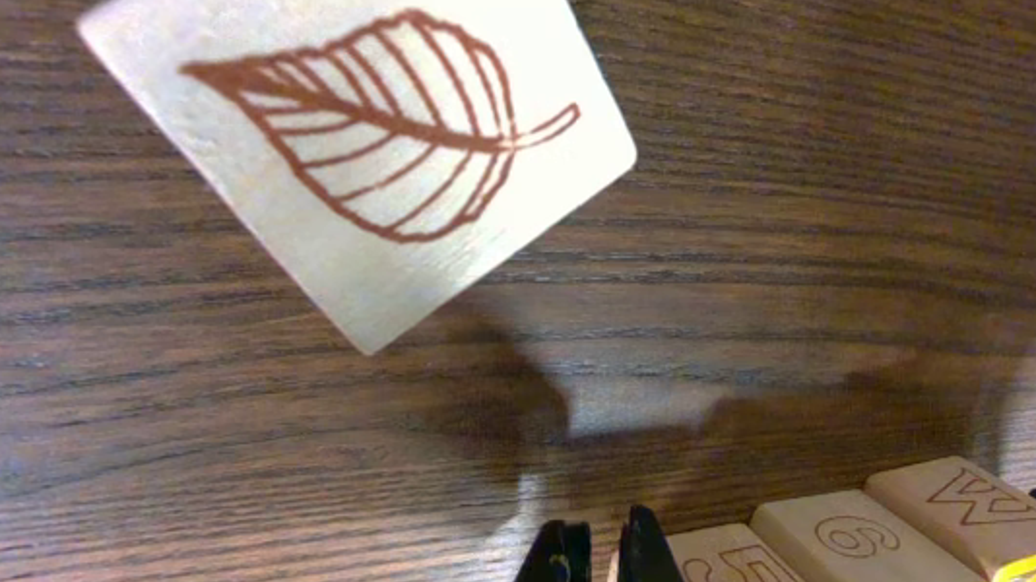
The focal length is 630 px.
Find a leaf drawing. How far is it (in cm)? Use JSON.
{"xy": [379, 109], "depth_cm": 4.8}
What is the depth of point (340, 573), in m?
0.096
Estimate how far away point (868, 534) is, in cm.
12.0
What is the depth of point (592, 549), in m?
0.114
